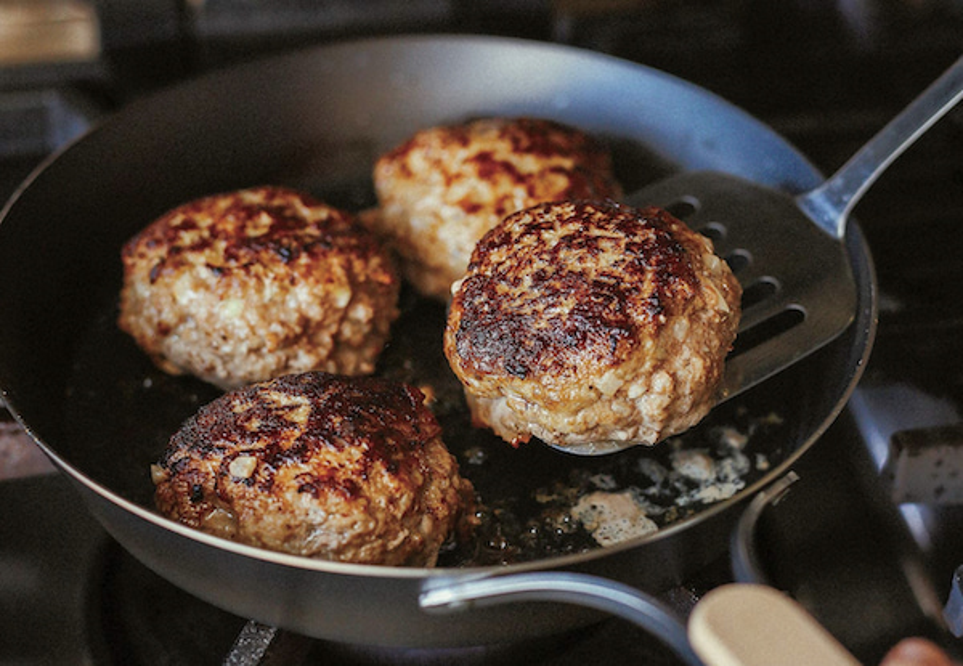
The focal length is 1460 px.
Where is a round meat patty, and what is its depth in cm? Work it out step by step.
Pixel: (318, 472)
Edges: (161, 459), (469, 485)
Size in the image = √((469 - 161)² + (485 - 459)²) = 309 px
Physical size ≈ 8.2 cm
Depth = focal length × physical size / size in the image = 1460 × 8.2 / 309 = 38.7 cm
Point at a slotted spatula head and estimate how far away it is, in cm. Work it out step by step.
Pixel: (766, 268)
Edges: (703, 172), (816, 349)
Size in the image = √((816 - 703)² + (349 - 172)²) = 210 px
Physical size ≈ 6.6 cm
Depth = focal length × physical size / size in the image = 1460 × 6.6 / 210 = 45.9 cm
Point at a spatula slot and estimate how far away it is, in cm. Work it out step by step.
Pixel: (767, 329)
Edges: (729, 352), (804, 310)
Size in the image = √((804 - 729)² + (352 - 310)²) = 86 px
Physical size ≈ 2.9 cm
Depth = focal length × physical size / size in the image = 1460 × 2.9 / 86 = 49.2 cm
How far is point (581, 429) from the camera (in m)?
0.40
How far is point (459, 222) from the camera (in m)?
0.47
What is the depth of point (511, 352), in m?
0.40
